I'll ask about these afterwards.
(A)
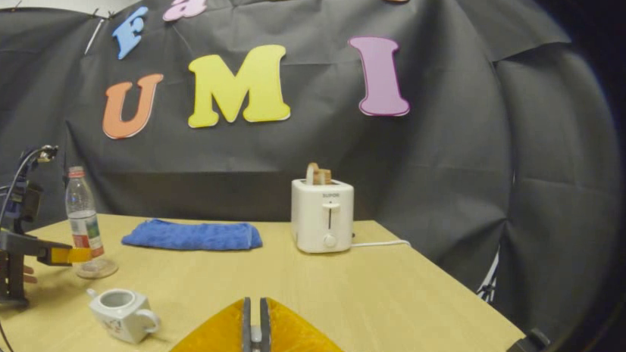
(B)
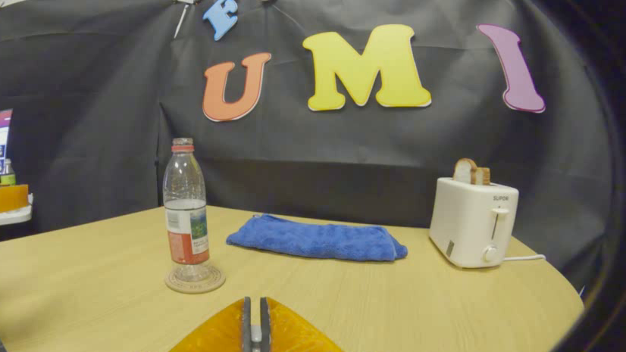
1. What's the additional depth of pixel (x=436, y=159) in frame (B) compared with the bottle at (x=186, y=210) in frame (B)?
30.5 cm.
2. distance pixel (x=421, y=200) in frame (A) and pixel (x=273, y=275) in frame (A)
53.1 cm.
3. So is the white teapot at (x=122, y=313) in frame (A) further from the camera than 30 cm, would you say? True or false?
False.
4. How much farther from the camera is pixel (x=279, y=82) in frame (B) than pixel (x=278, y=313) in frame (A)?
65.2 cm.
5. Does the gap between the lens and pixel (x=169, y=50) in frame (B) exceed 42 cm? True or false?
True.
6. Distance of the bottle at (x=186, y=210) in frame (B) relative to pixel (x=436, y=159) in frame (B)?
57.6 cm.
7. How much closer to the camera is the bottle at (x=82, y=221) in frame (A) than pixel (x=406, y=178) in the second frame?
34.2 cm.
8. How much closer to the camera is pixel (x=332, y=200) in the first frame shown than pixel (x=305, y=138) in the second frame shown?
22.0 cm.
